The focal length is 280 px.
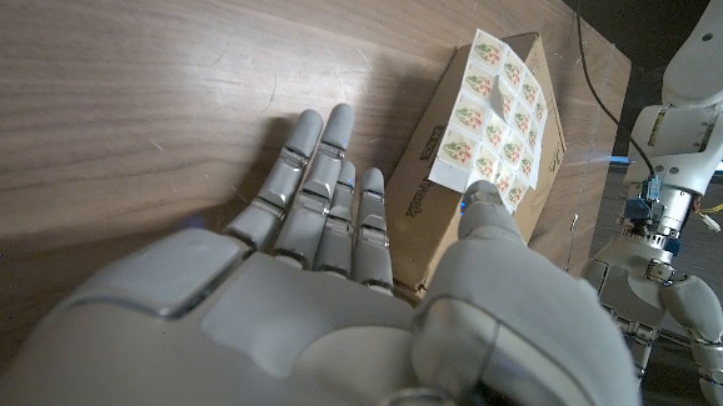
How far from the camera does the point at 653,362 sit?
31.13 inches

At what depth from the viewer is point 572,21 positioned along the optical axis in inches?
16.48

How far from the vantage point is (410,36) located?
221 millimetres

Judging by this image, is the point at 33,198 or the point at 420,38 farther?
the point at 420,38

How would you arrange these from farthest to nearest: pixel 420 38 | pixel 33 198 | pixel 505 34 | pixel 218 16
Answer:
pixel 505 34, pixel 420 38, pixel 218 16, pixel 33 198

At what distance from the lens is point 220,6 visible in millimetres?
138

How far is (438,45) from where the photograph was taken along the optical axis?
0.244 meters

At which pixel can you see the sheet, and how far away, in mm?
(497, 118), 187 mm

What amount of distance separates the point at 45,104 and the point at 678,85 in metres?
0.587

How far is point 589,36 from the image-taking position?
0.474 m

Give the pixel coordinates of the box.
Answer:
(457, 210)

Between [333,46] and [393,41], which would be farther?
[393,41]

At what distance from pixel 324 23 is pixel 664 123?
451 millimetres

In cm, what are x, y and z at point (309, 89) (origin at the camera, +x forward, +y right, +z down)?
(17.6, -3.3, -6.6)

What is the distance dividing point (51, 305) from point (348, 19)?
20.7 cm

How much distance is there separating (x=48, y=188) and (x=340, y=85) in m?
0.152

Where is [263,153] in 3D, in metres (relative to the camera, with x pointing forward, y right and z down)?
(0.164, -0.058, -0.027)

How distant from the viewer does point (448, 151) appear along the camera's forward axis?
0.175 m

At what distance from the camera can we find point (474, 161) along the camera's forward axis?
0.180 metres
